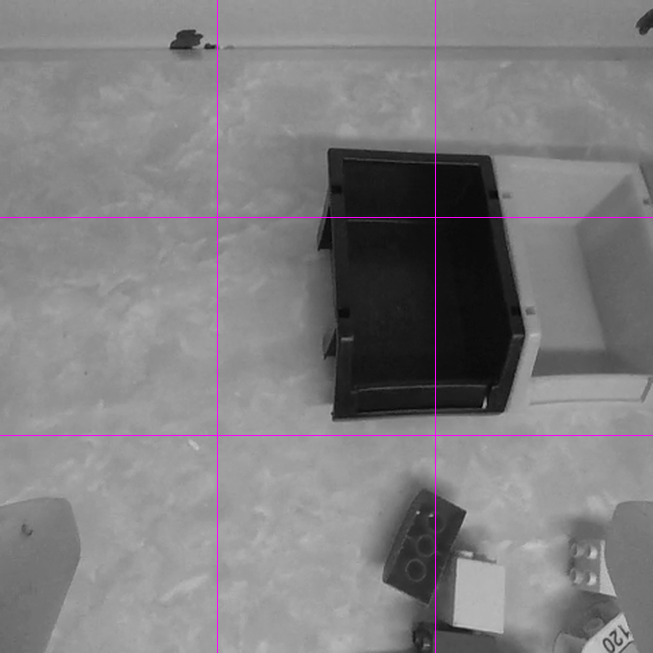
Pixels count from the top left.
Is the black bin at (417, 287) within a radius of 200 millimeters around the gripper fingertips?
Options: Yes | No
No
